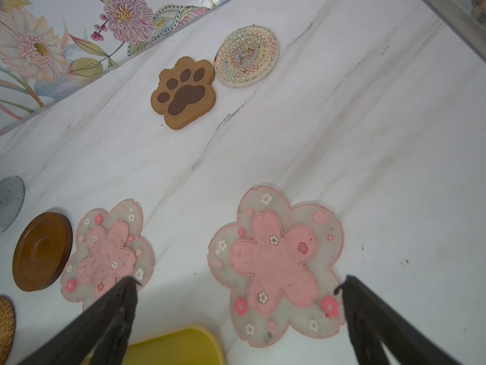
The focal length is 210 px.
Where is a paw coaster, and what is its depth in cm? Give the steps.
Pixel: (183, 98)
Edges: (155, 110), (214, 71)
Apparent span = √((214 - 155)² + (110 - 71)²) = 71 px
Real span ≈ 11.3 cm
Depth = focal length · real span / apparent span = 210 · 11.3 / 71 = 33.4 cm
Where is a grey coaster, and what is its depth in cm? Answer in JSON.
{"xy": [2, 201], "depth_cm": 39.6}
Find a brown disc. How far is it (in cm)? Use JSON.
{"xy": [42, 252], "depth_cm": 32.9}
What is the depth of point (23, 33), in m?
0.377
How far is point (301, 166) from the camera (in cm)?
25.4
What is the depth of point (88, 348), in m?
0.067
